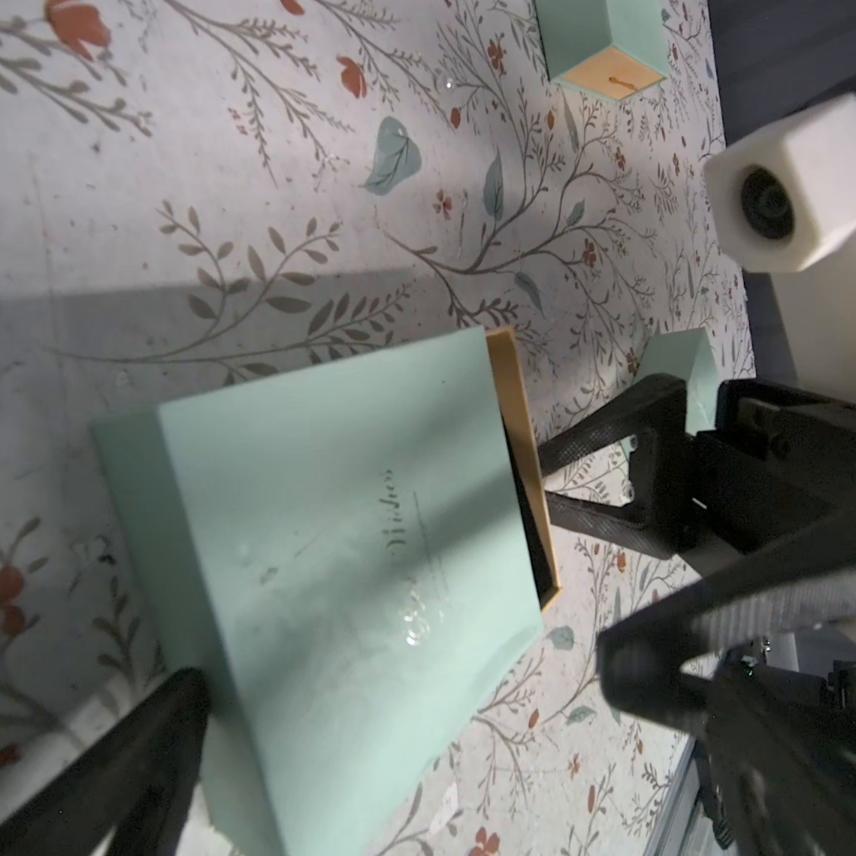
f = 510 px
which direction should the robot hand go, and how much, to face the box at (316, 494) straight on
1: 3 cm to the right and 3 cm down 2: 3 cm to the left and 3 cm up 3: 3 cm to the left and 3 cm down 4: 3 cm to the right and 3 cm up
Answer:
2: 3 cm to the left and 3 cm up
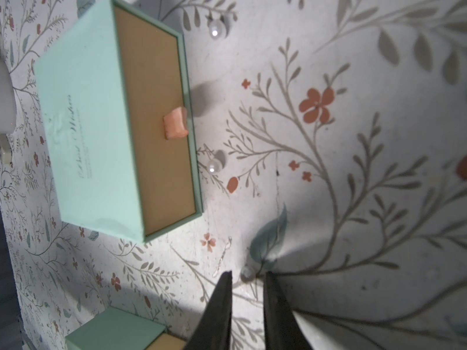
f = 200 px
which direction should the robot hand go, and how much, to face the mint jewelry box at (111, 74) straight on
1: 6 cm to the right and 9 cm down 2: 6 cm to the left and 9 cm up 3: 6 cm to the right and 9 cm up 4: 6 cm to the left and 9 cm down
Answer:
2: 6 cm to the left and 9 cm up
